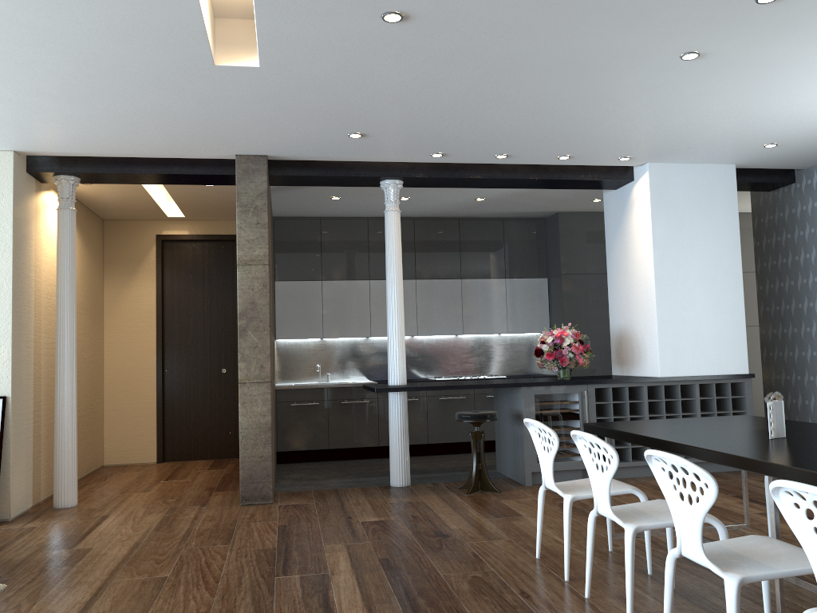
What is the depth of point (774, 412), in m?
3.610
